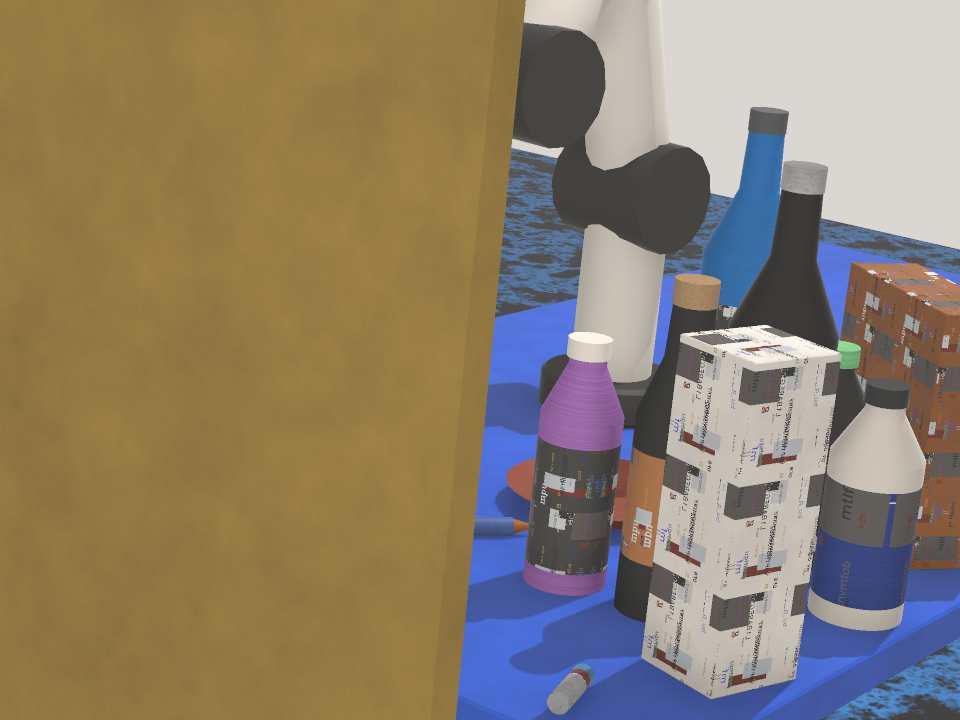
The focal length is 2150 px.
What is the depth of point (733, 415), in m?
1.288
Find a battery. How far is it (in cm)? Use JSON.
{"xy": [570, 689], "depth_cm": 129.0}
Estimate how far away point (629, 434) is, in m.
1.843
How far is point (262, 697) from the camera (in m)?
1.076
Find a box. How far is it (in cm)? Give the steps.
Pixel: (739, 507)
Edge pixels: (718, 697), (763, 325)
Apparent span = √((763 - 718)² + (697 - 325)²) = 375 px
Real span ≈ 23.2 cm
Distance = focal length × real span / apparent span = 2150 × 23.2 / 375 = 133.0 cm
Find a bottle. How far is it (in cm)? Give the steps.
Pixel: (869, 515)
Edge pixels: (852, 628), (889, 379)
Apparent span = √((889 - 852)² + (628 - 379)²) = 252 px
Real span ≈ 17.1 cm
Distance = focal length × real span / apparent span = 2150 × 17.1 / 252 = 145.9 cm
